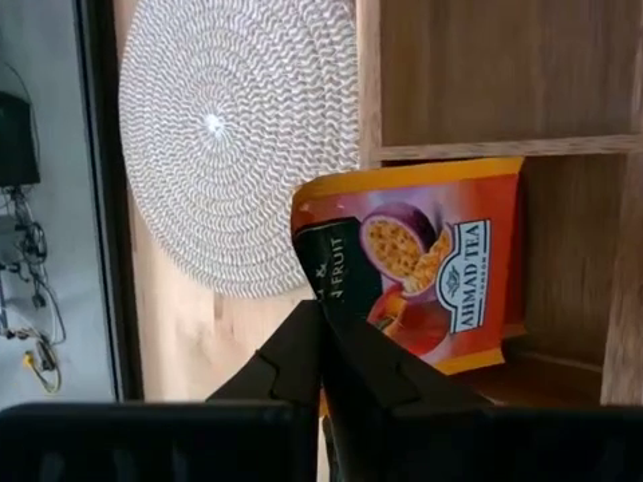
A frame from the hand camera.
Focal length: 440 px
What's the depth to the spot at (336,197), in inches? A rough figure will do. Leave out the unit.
5
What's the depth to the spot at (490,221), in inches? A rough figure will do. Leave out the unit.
5
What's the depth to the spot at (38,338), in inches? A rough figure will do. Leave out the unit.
96
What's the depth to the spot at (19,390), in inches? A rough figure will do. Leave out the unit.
106
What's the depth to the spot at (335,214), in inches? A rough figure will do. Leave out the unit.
5
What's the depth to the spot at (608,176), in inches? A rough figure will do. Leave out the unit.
6
